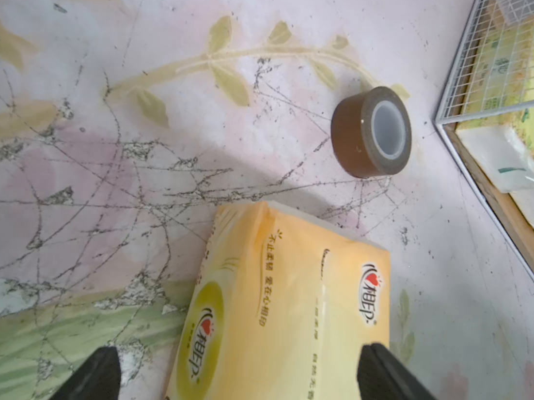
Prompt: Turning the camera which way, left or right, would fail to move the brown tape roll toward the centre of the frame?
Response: left

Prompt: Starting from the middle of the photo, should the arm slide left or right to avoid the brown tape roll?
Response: left

